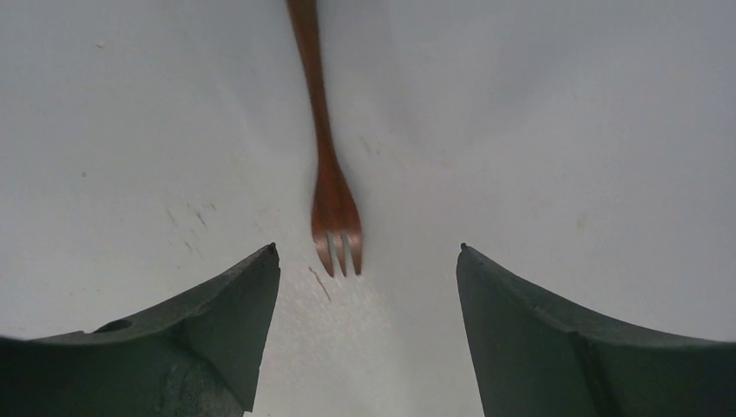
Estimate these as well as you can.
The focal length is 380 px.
Depth-wise, the spot at (653, 309) or the spot at (523, 229): which comes first?

the spot at (523, 229)

What is the distance between the spot at (495, 69) and the spot at (568, 379), measured point to point?

roughly 125 mm

What is the depth value of the spot at (489, 70)?

roughly 154 mm

